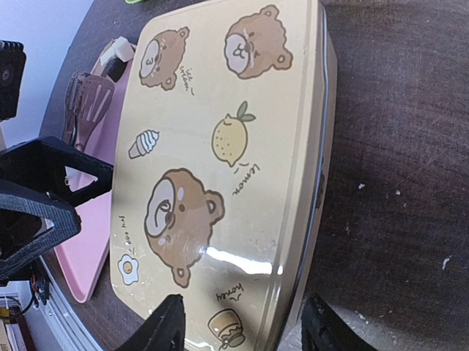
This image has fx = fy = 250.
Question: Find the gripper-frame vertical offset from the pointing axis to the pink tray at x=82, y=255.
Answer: It's 0.112 m down.

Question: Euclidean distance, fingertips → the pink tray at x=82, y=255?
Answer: The gap is 0.265 m.

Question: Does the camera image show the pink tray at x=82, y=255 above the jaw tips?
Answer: Yes.

